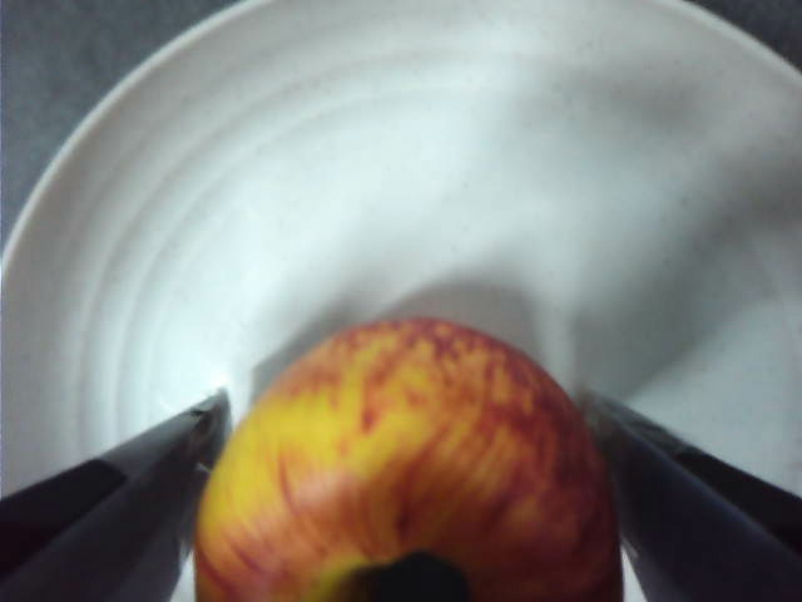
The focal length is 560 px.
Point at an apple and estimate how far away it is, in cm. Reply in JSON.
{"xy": [416, 445], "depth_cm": 7.6}
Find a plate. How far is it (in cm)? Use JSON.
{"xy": [567, 178], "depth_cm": 12.5}
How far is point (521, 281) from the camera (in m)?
0.130
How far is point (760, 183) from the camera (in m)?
0.123
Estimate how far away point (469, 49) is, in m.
0.118
